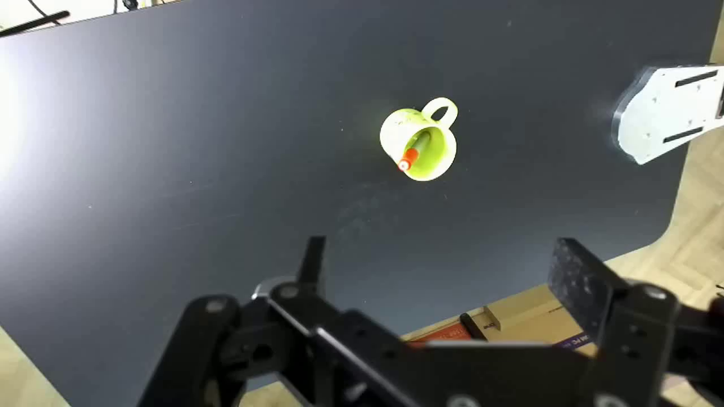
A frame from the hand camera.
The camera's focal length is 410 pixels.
Query: Could you check which is nearer to the camera, point (142, 175) or point (54, 43)? Reply in plain English.
Result: Point (54, 43) is closer.
Query: In this image, which is closer: point (28, 380) or point (34, 298)? Reply in plain English.
Result: It's point (34, 298).
Query: please estimate depth for the marker located at (412, 157)
Reply in plain English.
Result: Roughly 57.3 centimeters from the viewpoint.
Query: The cup located at (399, 133) — depth? Reply in plain English.
Result: The cup located at (399, 133) sits about 60.4 centimeters away.
